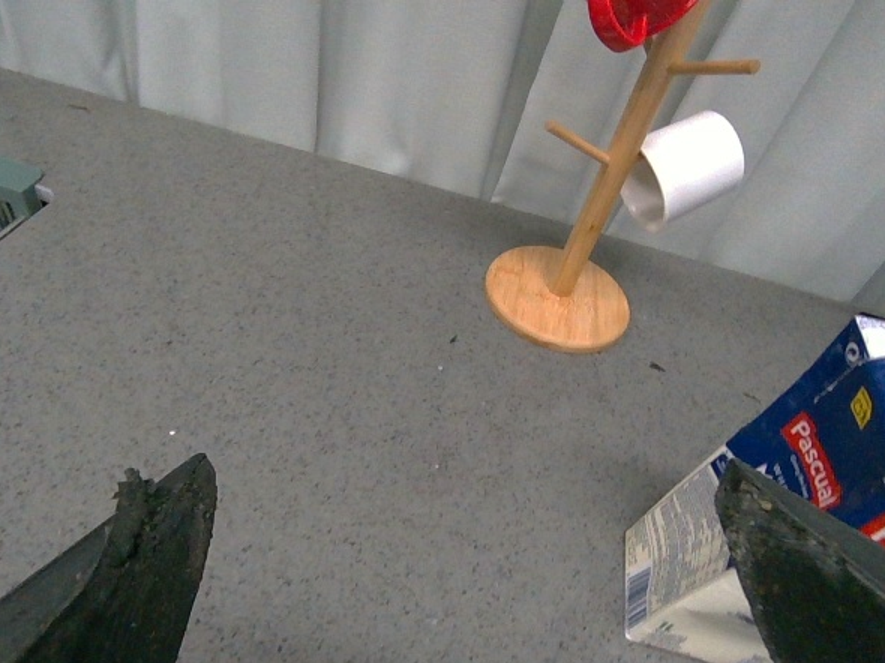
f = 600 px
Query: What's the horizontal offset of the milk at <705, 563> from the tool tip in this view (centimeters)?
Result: 13.8 cm right
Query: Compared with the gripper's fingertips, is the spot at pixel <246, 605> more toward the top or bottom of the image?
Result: bottom
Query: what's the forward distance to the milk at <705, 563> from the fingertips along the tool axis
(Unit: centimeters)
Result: 12.6 cm
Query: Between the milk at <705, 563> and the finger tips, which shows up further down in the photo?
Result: the milk at <705, 563>
